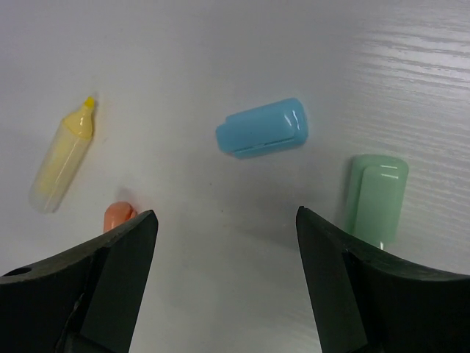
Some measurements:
Planning a pinch grasp: is the yellow marker narrower than the 1 centimetre finger gap?
Answer: no
Of the yellow marker and the blue highlighter, which has the smaller depth?
Answer: the blue highlighter
How long do you think the blue highlighter is? Roughly is fine.
Answer: roughly 5 centimetres
Would the blue highlighter make it through a 5.8 centimetres-wide passage?
Answer: yes
